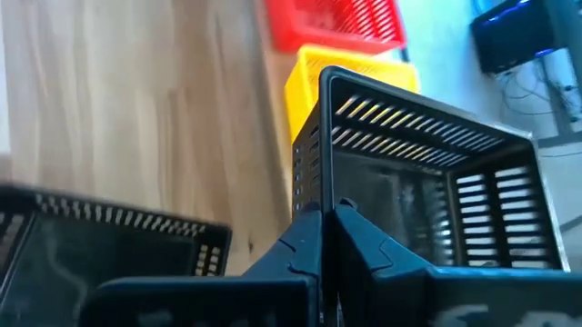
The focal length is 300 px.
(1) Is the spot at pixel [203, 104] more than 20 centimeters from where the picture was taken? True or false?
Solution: True.
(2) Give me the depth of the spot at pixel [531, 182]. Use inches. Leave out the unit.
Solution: 7.0
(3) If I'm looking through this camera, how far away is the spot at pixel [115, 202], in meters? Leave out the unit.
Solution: 0.259
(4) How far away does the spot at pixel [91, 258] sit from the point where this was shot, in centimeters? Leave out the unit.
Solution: 24.1
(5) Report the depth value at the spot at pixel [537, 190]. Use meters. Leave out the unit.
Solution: 0.174
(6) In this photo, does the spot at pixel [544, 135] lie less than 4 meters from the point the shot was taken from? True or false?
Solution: True.
